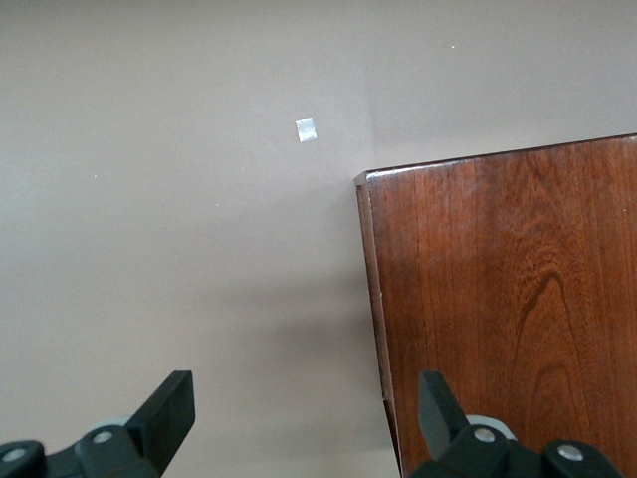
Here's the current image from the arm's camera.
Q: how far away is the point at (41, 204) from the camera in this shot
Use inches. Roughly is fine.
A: That's 22in.
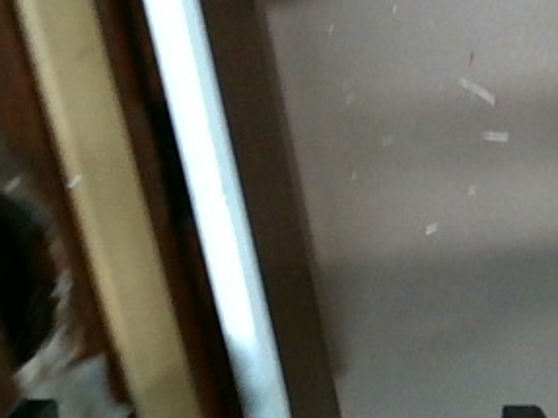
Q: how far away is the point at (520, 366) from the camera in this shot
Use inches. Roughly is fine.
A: That's 14in.
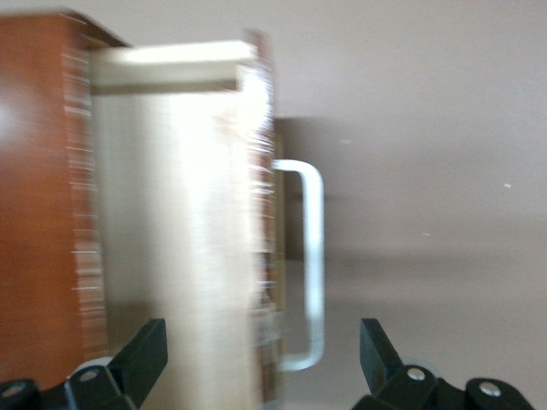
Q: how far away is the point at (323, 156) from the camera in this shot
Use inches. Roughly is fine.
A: That's 15in.
